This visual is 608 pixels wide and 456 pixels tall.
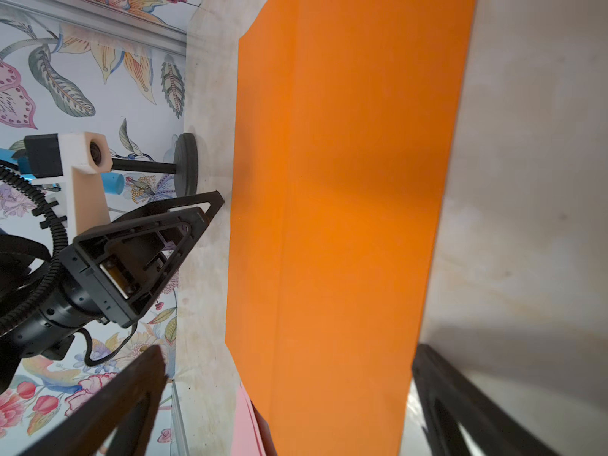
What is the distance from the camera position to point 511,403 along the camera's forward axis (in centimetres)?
7.8

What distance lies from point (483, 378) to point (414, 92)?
9.2 centimetres

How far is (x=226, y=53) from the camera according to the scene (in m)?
0.260

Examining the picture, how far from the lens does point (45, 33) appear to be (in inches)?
14.16

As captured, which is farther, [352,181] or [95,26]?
[95,26]

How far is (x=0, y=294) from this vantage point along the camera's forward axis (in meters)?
0.170

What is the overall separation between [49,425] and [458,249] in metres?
0.830

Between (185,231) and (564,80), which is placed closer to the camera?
(564,80)

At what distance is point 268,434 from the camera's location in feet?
0.659

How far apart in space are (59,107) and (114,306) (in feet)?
1.448

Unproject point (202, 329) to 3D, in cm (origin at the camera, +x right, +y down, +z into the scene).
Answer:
(-15.4, 14.0, 37.7)

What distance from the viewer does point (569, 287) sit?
68 mm

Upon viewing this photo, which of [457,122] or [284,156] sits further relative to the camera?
[284,156]

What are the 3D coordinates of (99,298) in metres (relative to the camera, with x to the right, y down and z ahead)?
(-0.128, 0.041, 0.153)

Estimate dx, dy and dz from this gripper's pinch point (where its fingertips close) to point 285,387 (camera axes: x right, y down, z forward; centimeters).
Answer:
(-0.8, 5.4, 8.1)

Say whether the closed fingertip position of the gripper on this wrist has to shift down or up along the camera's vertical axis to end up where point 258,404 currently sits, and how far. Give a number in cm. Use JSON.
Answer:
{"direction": "down", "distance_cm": 8.8}

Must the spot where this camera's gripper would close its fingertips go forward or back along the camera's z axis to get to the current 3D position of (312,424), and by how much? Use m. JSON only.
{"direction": "forward", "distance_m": 0.056}

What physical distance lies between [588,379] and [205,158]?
14.25 inches

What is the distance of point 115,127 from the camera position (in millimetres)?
443

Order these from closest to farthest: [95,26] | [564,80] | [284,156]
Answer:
1. [564,80]
2. [284,156]
3. [95,26]

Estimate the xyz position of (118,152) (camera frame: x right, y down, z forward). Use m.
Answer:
(-0.352, -0.133, 0.455)

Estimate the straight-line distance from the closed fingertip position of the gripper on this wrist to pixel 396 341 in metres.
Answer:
0.044

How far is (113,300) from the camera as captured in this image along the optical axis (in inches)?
6.06

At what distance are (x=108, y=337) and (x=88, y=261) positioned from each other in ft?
1.762

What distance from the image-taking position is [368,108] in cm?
11.4

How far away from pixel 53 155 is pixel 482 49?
255 millimetres

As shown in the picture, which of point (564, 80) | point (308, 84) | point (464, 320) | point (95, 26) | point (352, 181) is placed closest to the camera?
point (564, 80)
